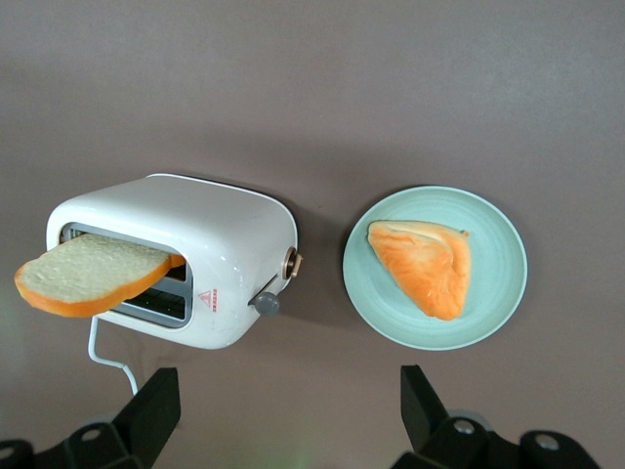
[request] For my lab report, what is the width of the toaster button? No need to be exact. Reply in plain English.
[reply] A grasp on the toaster button requires a jaw opening of about 2 cm.
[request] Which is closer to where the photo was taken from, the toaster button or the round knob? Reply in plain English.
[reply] Depth-wise, of the toaster button and the round knob, the nearer is the toaster button.
